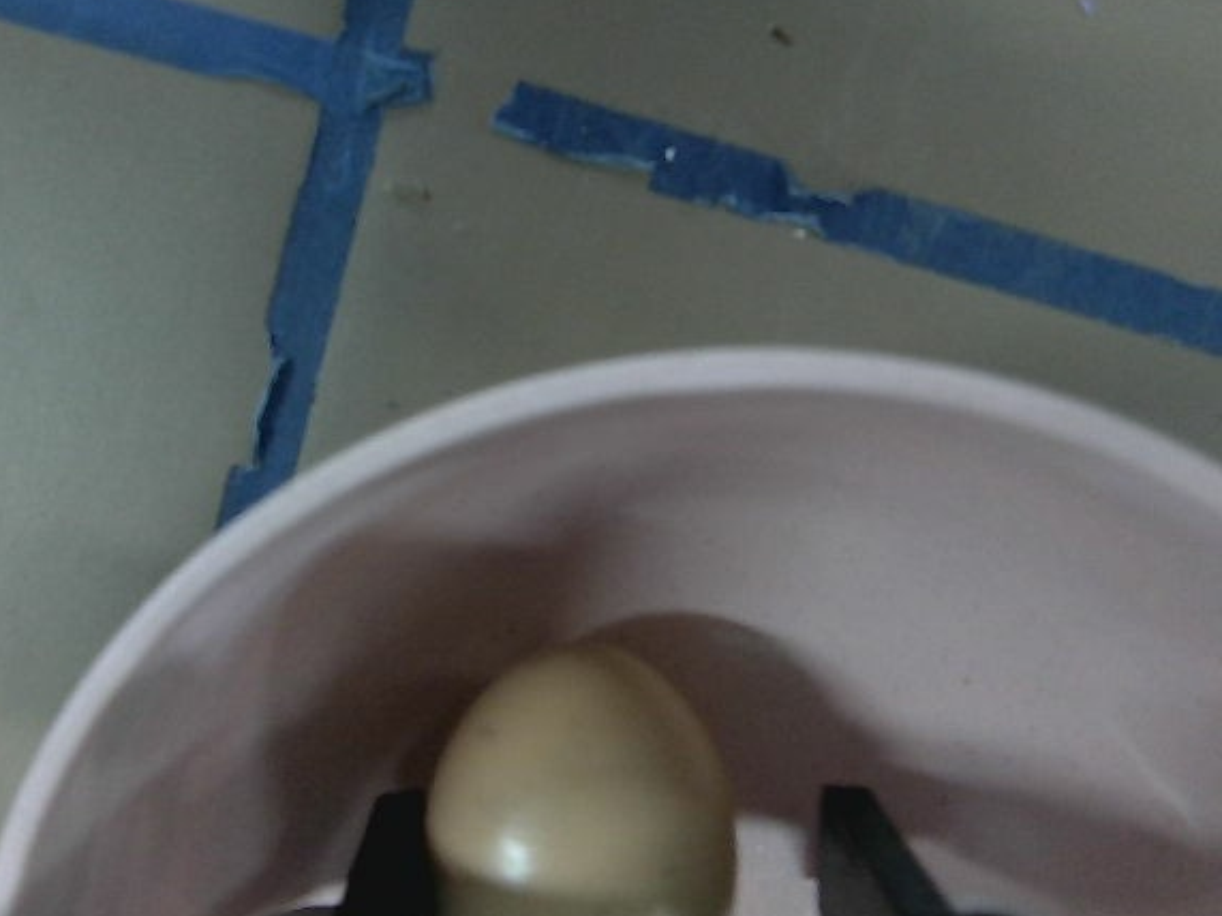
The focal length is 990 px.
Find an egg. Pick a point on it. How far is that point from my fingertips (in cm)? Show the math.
Where the fingertips would meet: at (619, 844), depth: about 16.0 cm
Egg: at (583, 848), depth: about 11.9 cm
Forward = object depth - fingertip depth = 11.9 - 16.0 = -4.1 cm
Right of the fingertips: about -0.7 cm
Down from the fingertips: about -1.5 cm
Total distance = sqrt(forward^2 + right^2 + down^2) = sqrt((-4.1)^2 + (-0.7)^2 + (-1.5)^2) = 4.4 cm
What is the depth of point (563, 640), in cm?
14.7
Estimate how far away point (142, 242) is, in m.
0.149
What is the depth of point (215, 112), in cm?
14.7
